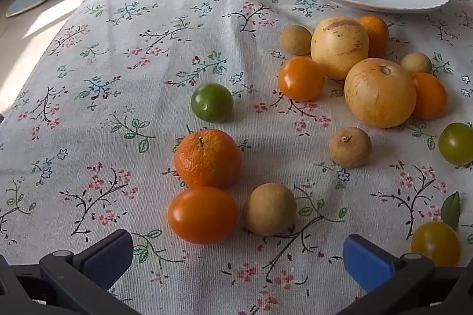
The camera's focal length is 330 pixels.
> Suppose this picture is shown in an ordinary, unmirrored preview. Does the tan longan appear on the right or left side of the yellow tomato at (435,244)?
left
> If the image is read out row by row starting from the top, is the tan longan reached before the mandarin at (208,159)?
no
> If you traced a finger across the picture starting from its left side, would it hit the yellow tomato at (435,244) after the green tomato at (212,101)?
yes
